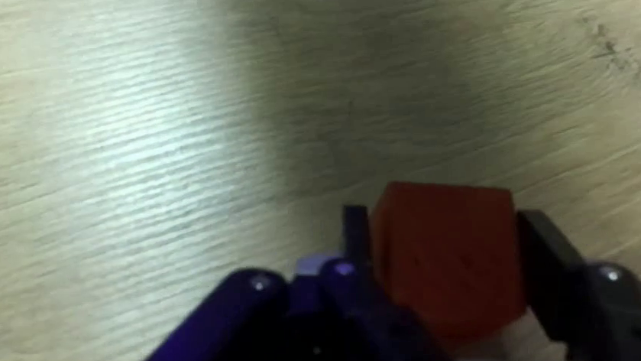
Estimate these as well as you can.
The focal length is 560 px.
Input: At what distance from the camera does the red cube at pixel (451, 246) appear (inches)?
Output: 6.4 inches
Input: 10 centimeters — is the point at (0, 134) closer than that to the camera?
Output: no
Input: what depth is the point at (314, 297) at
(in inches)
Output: 5.0 inches
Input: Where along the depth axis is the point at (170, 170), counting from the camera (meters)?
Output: 0.209 meters
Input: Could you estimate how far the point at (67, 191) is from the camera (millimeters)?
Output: 201 millimeters
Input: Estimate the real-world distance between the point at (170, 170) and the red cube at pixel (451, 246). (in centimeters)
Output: 10.8 centimeters
